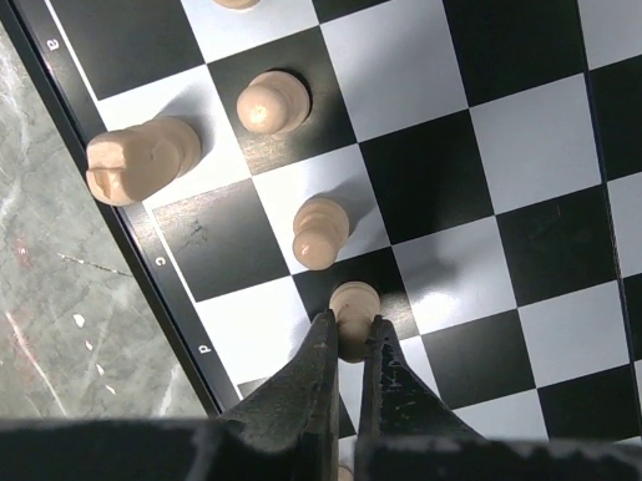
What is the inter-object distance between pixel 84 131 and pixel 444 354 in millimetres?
124

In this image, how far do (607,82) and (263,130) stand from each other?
0.092 meters

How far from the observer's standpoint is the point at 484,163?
0.486 feet

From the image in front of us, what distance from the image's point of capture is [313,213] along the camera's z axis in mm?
146

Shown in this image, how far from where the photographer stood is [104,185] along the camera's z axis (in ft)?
0.396

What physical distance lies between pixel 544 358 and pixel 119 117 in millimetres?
146

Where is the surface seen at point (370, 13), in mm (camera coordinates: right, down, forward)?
(13, -58, 139)

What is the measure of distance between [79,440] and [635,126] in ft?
0.502

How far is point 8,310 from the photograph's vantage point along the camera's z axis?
0.199 m

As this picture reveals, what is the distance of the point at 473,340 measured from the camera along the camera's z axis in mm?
167

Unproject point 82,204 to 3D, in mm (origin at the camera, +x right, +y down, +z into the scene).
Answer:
(-75, -11, 182)

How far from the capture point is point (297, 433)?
2.82 inches

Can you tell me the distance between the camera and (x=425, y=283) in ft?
0.530

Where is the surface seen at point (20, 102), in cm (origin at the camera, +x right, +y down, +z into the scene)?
(-8.9, -4.1, 17.3)

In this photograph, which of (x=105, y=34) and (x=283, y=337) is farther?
(x=283, y=337)

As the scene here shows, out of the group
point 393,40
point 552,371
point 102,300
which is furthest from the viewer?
point 102,300

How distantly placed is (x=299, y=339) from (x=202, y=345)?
0.031 metres

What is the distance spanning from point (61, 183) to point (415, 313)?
0.119m

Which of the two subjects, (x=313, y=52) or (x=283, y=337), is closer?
(x=313, y=52)

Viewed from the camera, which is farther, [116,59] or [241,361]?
[241,361]

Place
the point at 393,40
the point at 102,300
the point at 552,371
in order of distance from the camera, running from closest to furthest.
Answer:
the point at 393,40 < the point at 552,371 < the point at 102,300

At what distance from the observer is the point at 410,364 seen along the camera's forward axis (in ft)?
0.564

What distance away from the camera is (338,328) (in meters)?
0.133
